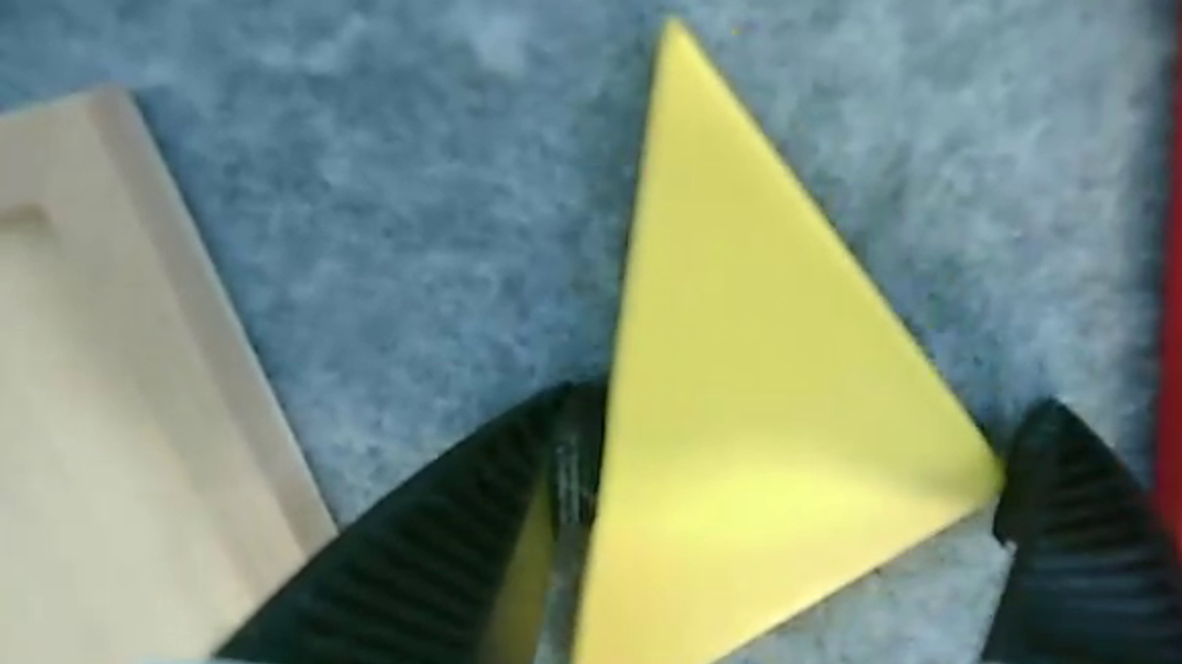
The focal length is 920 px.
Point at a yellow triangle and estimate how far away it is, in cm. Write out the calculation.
Position in the image: (790, 444)
Edge pixels: (615, 370), (967, 419)
Span in the image = √((967 - 615)² + (419 - 370)²) = 355 px
Real span ≈ 4.1 cm
Depth = focal length · real span / span in the image = 920 · 4.1 / 355 = 10.6 cm
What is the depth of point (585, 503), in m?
0.11
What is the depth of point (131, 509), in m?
0.12
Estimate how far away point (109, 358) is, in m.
0.12
